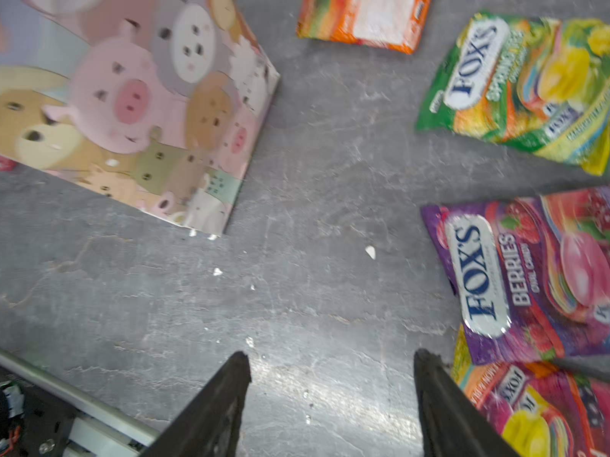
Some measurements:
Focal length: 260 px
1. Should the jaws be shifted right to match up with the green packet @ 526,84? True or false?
true
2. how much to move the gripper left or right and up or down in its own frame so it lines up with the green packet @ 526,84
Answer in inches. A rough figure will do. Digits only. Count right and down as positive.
(7, -3)
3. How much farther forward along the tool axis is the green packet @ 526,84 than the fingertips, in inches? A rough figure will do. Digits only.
8
